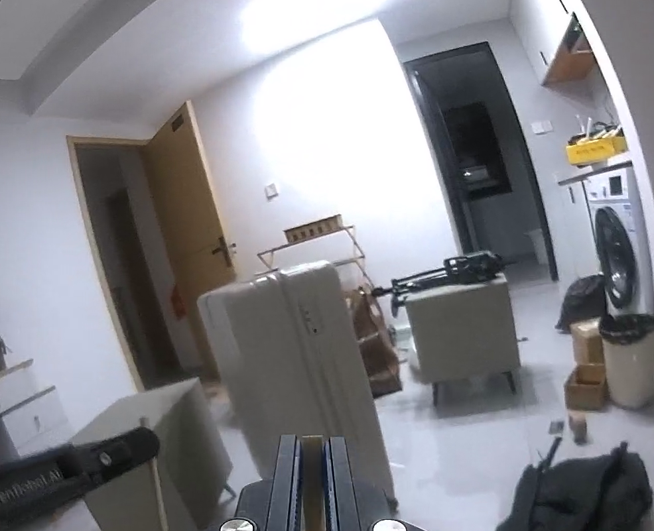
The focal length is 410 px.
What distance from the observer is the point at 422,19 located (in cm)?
274.2

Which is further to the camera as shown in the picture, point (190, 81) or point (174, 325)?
point (174, 325)

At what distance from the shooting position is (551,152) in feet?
9.277

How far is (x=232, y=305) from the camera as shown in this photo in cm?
87.7

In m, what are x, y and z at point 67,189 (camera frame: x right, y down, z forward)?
(-1.720, -0.595, 2.333)

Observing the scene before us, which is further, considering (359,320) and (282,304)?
(359,320)

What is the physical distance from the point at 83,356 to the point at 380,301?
1.844m

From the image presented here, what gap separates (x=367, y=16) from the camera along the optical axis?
8.471 feet

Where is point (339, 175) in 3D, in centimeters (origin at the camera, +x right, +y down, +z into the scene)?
(8.8, -64.2, 285.3)

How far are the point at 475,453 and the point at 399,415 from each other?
1.620 ft

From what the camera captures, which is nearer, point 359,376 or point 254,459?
point 359,376

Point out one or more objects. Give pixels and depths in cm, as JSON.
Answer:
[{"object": "black bag", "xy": [574, 500], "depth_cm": 70.9}]

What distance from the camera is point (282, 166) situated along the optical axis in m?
2.963

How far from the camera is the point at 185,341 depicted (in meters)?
3.415

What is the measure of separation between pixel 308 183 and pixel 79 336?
1854mm

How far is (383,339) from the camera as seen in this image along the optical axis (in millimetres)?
2017

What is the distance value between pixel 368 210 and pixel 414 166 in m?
0.447

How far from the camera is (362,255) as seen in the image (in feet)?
8.826
